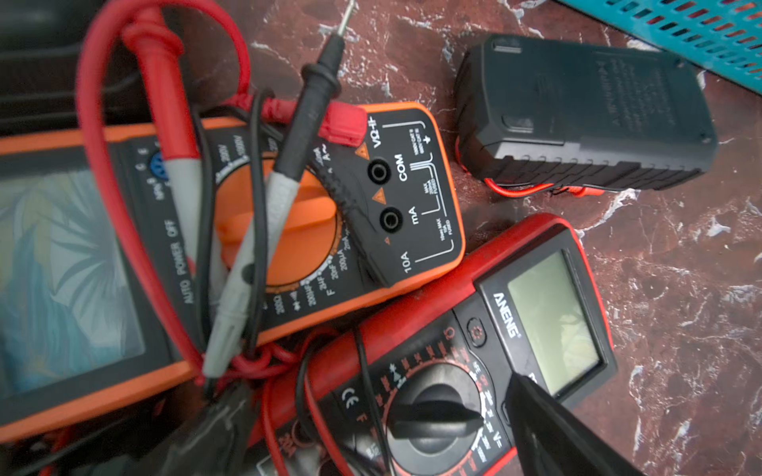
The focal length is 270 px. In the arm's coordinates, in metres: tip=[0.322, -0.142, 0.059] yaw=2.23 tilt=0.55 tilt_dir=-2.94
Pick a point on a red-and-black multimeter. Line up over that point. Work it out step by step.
Red-and-black multimeter: pixel (512, 314)
Going straight down, the gripper lands at: (374, 376)
Offset right in the picture ≈ 0.065 m
Offset up in the picture ≈ 0.018 m
Picture right, in the arm's axes = (cos(yaw), sin(yaw)) = (cos(2.23), sin(2.23)) = (-0.612, 0.790)
Picture up, in the arm's axes = (-sin(yaw), cos(yaw)) = (-0.790, -0.612)
Move = offset right · picture right + offset up · picture up = 0.065 · (-0.612, 0.790) + 0.018 · (-0.790, -0.612) = (-0.054, 0.040) m
Target = tip + move = (0.322, -0.142) + (-0.054, 0.040) = (0.268, -0.102) m
Distance to move = √((-0.054)² + 0.040²) = 0.067 m
Lined up to begin with (within 0.02 m)? 0.067 ≥ 0.02, so no
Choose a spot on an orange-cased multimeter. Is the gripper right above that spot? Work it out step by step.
Orange-cased multimeter: pixel (88, 354)
Going straight down, the gripper lands at: (374, 376)
Offset right in the picture ≈ -0.086 m
Offset up in the picture ≈ 0.018 m
Picture right, in the arm's axes = (cos(yaw), sin(yaw)) = (cos(2.23), sin(2.23)) = (-0.612, 0.790)
Picture up, in the arm's axes = (-sin(yaw), cos(yaw)) = (-0.790, -0.612)
Move = offset right · picture right + offset up · picture up = -0.086 · (-0.612, 0.790) + 0.018 · (-0.790, -0.612) = (0.038, -0.079) m
Target = tip + move = (0.322, -0.142) + (0.038, -0.079) = (0.360, -0.221) m
Distance to move = √(0.038² + (-0.079)²) = 0.088 m
Lined up (within 0.02 m)? 0.088 ≥ 0.02, so no
